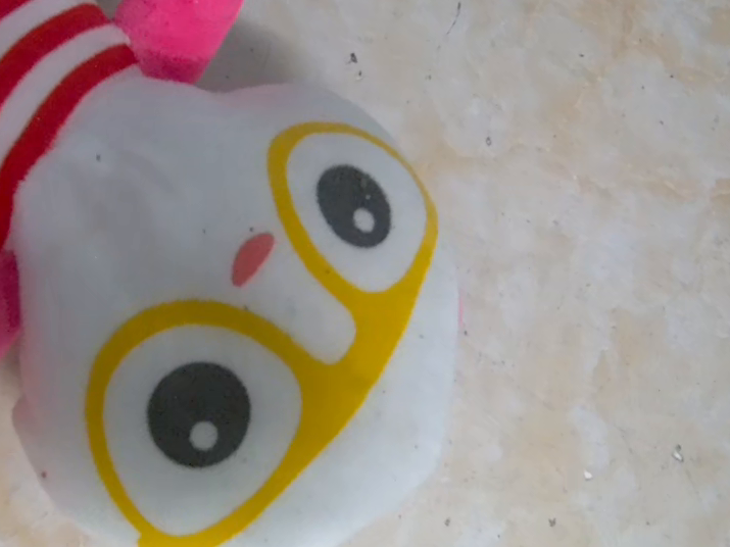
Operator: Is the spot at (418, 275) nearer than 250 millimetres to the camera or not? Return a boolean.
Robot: True
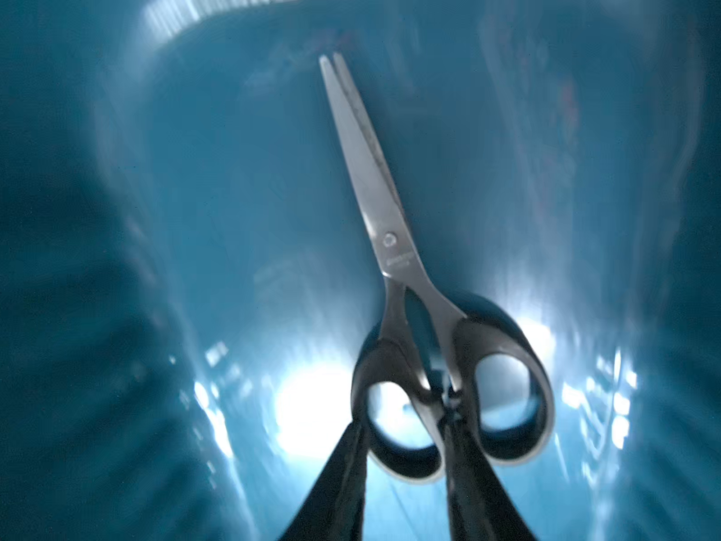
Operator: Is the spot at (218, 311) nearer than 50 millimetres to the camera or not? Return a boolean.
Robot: False
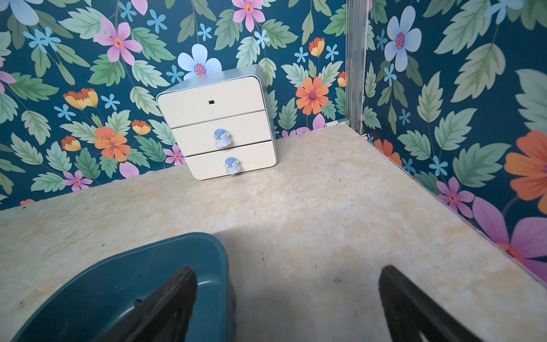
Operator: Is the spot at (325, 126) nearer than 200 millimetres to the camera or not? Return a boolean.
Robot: False
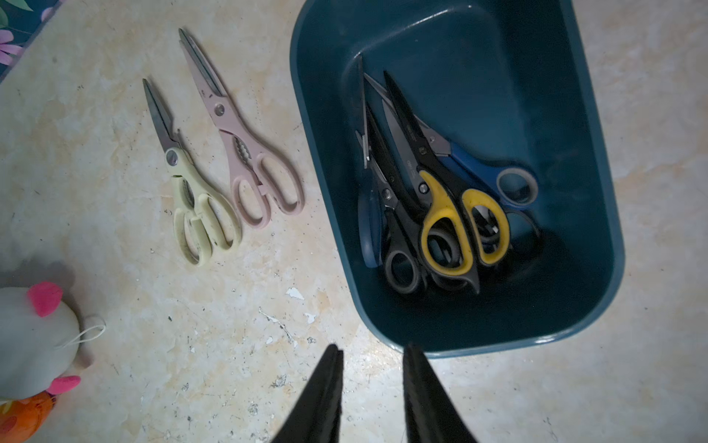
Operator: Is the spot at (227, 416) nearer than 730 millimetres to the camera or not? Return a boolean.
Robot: True
